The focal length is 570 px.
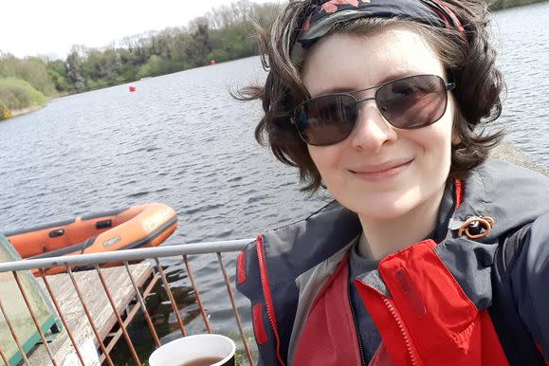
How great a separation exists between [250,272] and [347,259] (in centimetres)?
28

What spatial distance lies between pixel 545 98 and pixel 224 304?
12842mm

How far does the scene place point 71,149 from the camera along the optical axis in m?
29.0

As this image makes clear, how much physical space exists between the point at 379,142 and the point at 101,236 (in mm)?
9414

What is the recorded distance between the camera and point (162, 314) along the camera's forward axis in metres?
9.70

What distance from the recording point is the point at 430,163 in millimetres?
1339

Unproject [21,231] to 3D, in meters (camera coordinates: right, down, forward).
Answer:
(-5.30, 1.02, 11.56)

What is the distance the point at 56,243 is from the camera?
11.3m

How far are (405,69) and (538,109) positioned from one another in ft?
55.7

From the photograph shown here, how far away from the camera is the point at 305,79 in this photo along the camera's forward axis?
143 centimetres

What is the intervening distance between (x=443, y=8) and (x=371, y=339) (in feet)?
2.70

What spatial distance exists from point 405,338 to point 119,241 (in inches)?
368

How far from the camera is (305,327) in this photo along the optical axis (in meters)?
1.48

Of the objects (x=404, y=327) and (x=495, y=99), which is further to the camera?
(x=495, y=99)

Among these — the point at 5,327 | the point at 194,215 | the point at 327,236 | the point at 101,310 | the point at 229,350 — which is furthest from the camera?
the point at 194,215

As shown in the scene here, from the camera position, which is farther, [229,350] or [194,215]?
[194,215]

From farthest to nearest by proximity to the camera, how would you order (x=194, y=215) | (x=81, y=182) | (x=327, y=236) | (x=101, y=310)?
(x=81, y=182)
(x=194, y=215)
(x=101, y=310)
(x=327, y=236)

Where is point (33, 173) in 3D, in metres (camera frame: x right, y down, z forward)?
(-10.59, -0.44, 24.38)

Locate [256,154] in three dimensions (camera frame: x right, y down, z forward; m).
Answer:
(-0.61, -0.96, 18.90)

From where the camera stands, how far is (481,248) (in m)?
1.15

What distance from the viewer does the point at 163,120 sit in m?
32.4

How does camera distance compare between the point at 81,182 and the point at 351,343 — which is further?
the point at 81,182

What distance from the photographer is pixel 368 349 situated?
4.34 feet
